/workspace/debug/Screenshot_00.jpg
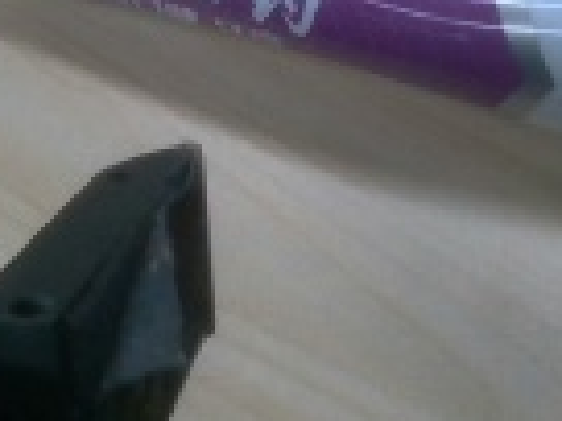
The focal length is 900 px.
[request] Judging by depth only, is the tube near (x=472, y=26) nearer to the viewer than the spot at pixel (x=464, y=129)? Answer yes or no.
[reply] Yes
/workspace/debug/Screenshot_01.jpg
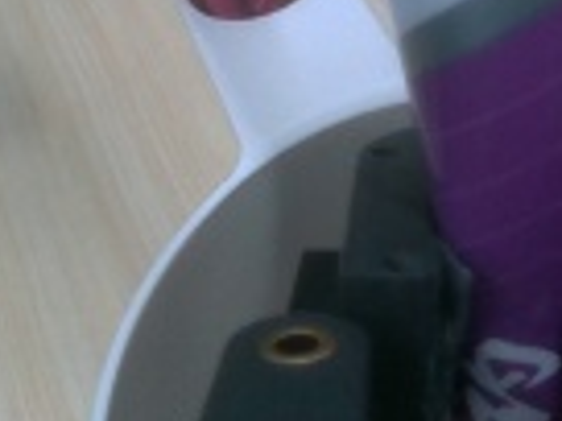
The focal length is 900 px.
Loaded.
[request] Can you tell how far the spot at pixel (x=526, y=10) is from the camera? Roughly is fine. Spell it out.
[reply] Six centimetres
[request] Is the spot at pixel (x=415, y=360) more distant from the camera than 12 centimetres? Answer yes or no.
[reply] No
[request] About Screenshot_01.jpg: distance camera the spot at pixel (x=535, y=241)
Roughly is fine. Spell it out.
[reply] Seven centimetres
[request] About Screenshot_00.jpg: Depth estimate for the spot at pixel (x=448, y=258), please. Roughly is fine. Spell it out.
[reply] Fourteen centimetres
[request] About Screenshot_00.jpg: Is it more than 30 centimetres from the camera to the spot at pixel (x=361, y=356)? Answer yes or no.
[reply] No
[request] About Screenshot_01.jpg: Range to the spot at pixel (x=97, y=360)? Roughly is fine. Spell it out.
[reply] Twenty-one centimetres
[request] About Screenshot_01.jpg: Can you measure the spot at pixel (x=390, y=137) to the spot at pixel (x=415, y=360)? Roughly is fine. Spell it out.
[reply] Three centimetres
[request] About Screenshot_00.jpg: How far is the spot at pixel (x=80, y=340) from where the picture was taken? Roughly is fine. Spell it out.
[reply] Seven centimetres
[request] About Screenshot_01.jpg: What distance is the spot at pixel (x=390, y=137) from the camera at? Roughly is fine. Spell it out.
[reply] Ten centimetres
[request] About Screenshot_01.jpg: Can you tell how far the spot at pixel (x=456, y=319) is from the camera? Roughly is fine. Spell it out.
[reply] Seven centimetres
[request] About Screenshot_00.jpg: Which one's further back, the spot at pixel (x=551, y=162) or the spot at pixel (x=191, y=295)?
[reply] The spot at pixel (x=551, y=162)
